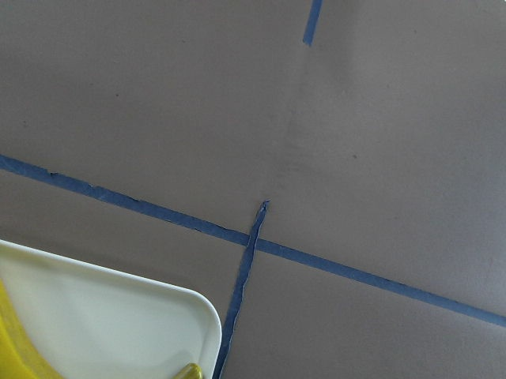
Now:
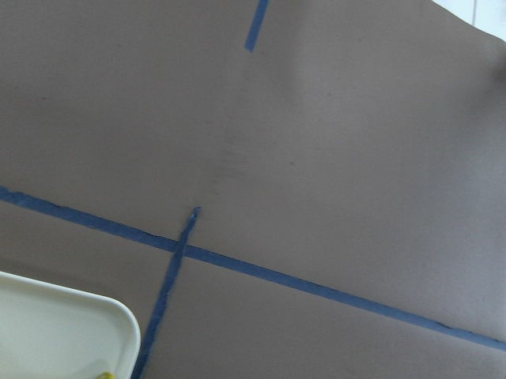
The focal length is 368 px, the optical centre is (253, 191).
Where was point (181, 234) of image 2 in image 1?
[252, 227]
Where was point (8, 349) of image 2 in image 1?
[96, 340]
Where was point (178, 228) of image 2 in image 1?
[249, 222]
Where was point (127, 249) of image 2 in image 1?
[203, 242]
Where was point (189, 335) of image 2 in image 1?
[264, 329]
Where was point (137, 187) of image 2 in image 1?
[210, 182]
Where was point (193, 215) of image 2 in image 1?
[262, 209]
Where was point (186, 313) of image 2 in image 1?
[260, 306]
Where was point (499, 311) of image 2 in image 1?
out of view
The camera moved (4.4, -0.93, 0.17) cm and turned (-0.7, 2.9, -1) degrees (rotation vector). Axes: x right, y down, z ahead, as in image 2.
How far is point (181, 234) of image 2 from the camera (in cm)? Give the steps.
In image 1: (252, 227)
Lens distortion: small
With the camera's turn undone = (252, 227) rotated by (0.7, -2.9, 1) degrees = (233, 222)
Disparity in x = 233 - 181 = 52 px
Pixels from centre = 233 - 253 = -20 px
Depth = (focal length × move right - pixels from centre × move ahead) / disparity = (368 × 4.4 - (-20) × 0.17) / 52 = (1619.2 - (-3.4)) / 52 = 1622.6 / 52 = 31.2 cm
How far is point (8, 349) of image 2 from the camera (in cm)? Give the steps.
In image 1: (96, 340)
Lens distortion: small
With the camera's turn undone = (96, 340) rotated by (0.7, -2.9, 1) degrees = (72, 335)
Disparity in x = 72 - 8 = 64 px
Pixels from centre = 72 - 253 = -181 px
Depth = (focal length × move right - pixels from centre × move ahead) / disparity = (368 × 4.4 - (-181) × 0.17) / 64 = (1619.2 - (-30.77)) / 64 = 1649.97 / 64 = 25.8 cm
